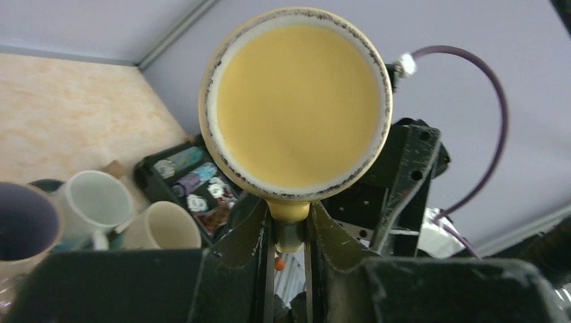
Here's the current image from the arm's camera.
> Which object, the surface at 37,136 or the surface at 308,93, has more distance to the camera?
surface at 37,136
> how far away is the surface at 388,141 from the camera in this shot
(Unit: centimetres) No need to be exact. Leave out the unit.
23
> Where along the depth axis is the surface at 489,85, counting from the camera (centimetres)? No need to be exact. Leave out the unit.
75
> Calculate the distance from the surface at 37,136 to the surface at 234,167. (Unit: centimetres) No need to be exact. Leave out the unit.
54
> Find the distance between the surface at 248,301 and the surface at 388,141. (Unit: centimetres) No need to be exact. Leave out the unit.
18
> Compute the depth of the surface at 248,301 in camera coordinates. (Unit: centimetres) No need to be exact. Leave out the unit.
7
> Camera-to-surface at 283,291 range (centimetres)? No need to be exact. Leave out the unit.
81
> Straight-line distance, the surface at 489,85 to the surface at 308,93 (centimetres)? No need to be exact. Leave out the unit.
85
